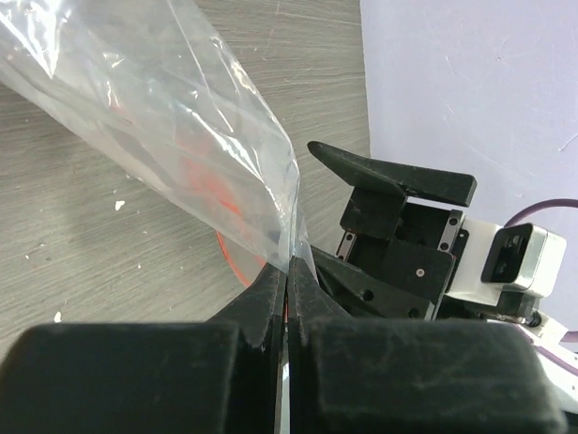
Estimate how far from the lens the spot at x=29, y=215 is. -> ~28.1cm
Estimate how far from the lens the spot at x=30, y=296 is. -> ~28.5cm
Estimate how far from the lens the spot at x=235, y=308 is. -> ~8.9cm
Estimate how far from the lens the spot at x=416, y=108 is. -> ~70.2cm
Estimate how far from the lens the spot at x=262, y=82 is. -> ~47.1cm
Estimate how far from the lens the spot at x=55, y=250 is. -> ~29.7cm
How far is the spot at x=141, y=318 from me, looking through this camera? -> ~36.2cm
